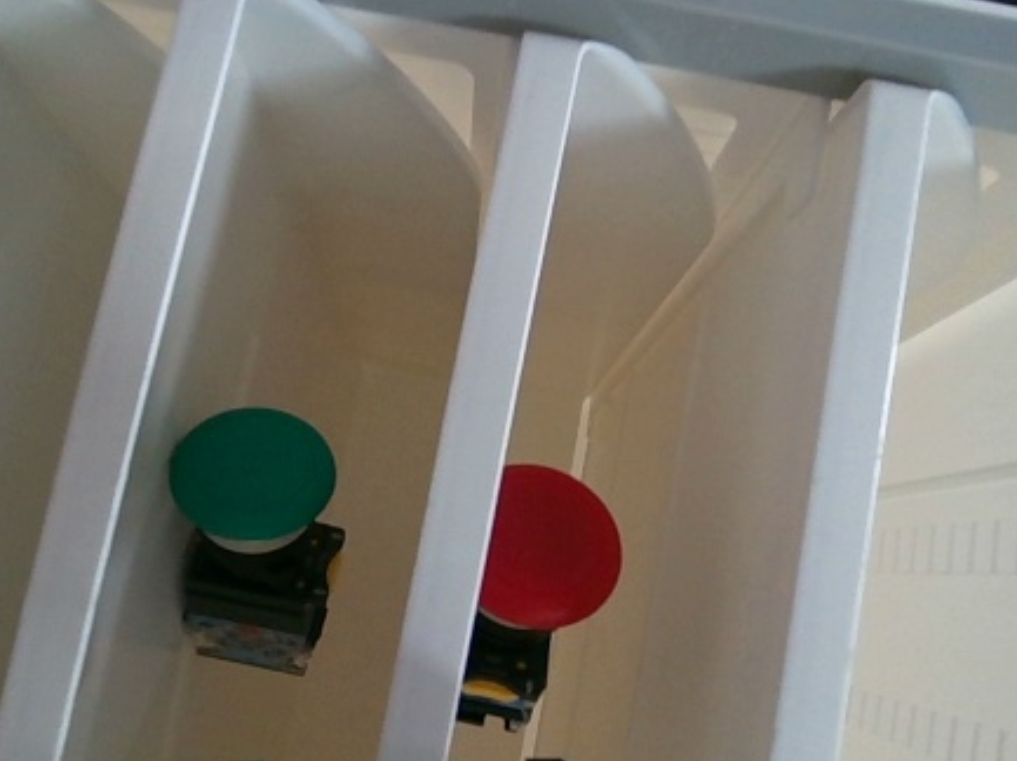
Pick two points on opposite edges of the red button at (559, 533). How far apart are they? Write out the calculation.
Actual size ≈ 3.3 cm
Edges: (541, 628), (570, 476)
Size in pixels = √((570 − 541)² + (628 − 476)²) = 155 px
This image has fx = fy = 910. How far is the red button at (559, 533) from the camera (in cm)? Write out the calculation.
Depth = focal length × actual size / size in pixels = 910 × 3.3 / 155 = 19.4 cm
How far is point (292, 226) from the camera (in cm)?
25.1
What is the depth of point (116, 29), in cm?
19.5
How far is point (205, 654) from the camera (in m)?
0.260
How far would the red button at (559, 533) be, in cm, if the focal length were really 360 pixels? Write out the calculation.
Depth = focal length × actual size / size in pixels = 360 × 3.3 / 155 = 7.7 cm
